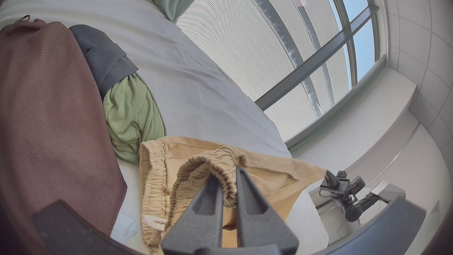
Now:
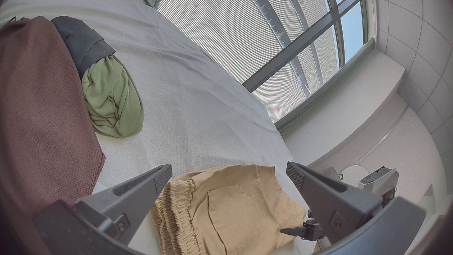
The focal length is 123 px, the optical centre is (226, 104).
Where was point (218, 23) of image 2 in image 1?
[234, 41]
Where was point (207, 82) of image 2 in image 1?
[224, 102]
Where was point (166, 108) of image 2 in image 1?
[187, 131]
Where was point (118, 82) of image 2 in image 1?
[143, 106]
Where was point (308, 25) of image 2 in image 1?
[320, 42]
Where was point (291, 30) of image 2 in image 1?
[303, 48]
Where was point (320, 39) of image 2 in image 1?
[332, 57]
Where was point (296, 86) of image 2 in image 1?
[307, 104]
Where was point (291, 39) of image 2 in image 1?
[303, 59]
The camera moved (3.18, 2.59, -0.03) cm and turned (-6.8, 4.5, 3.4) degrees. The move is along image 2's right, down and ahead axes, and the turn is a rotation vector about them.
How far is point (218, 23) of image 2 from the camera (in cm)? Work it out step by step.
In image 1: (234, 41)
Lens distortion: too large to triangulate
Depth by eye ~ 99.5 cm
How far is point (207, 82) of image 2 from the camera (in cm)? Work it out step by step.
In image 1: (224, 102)
Lens distortion: small
Corrected for the turn = (224, 102) rotated by (6.8, -4.5, -3.4) degrees = (214, 88)
Shift in x = 214 - 207 = 7 px, too small to triangulate
Depth by eye ~ 57.0 cm
